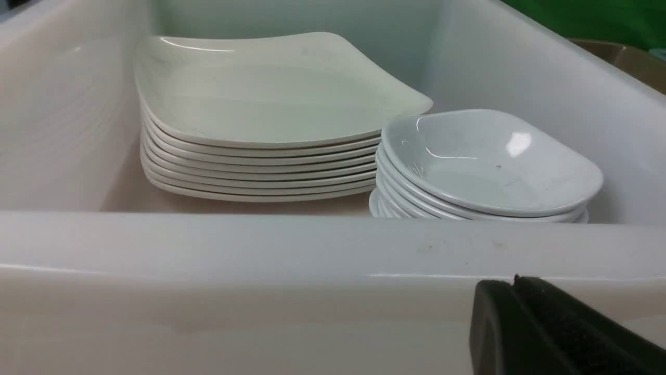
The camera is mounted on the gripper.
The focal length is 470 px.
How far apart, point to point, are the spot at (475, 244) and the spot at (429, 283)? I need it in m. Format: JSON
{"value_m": 0.023}
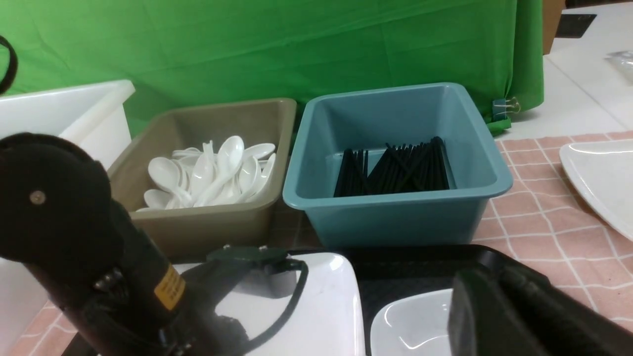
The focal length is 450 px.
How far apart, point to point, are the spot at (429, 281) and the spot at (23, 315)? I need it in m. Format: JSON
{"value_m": 0.421}
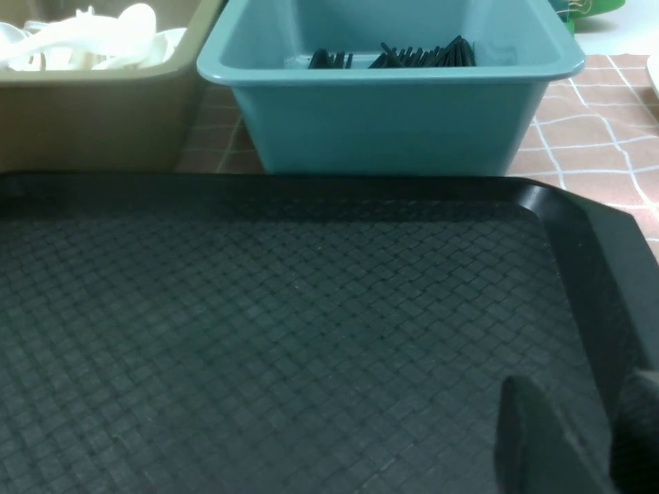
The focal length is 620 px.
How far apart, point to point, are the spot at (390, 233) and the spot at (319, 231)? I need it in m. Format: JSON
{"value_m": 0.045}
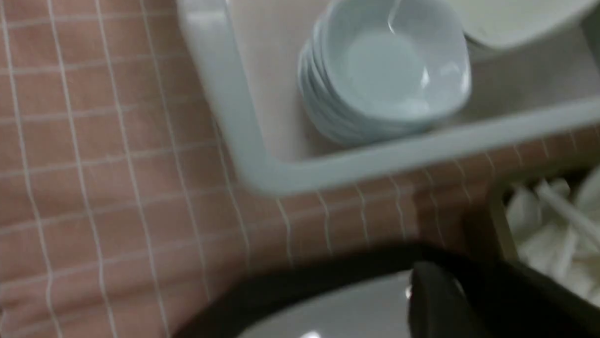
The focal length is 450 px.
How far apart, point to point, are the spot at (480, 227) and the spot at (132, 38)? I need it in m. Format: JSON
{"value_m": 0.356}
